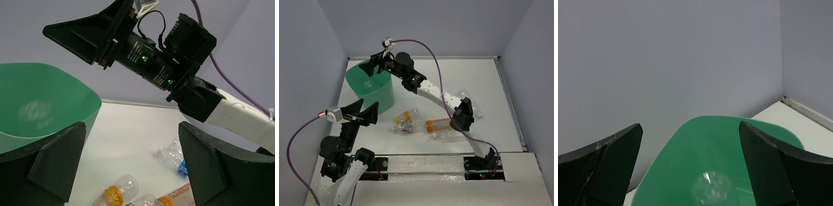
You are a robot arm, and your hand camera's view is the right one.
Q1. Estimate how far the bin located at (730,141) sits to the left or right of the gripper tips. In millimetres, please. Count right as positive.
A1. 68

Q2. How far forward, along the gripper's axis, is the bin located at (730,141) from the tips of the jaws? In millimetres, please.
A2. 66

